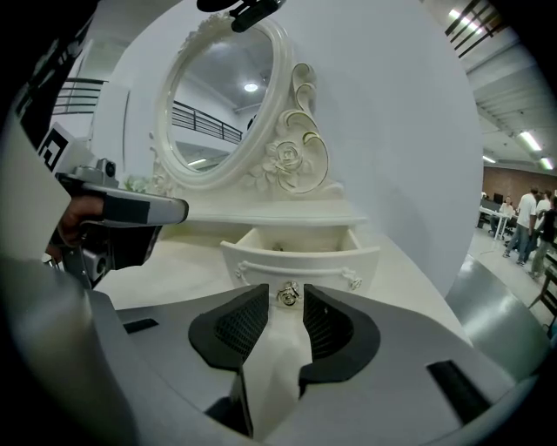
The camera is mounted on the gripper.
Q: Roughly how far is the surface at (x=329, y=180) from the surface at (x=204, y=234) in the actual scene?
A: 36 centimetres
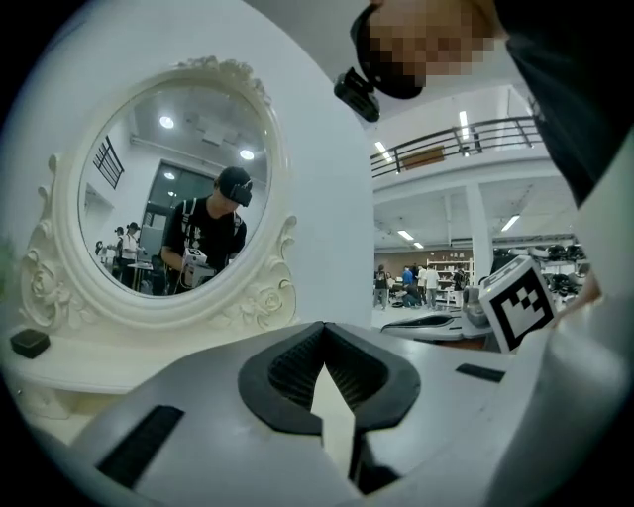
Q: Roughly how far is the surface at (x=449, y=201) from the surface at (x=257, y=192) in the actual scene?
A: 345 centimetres
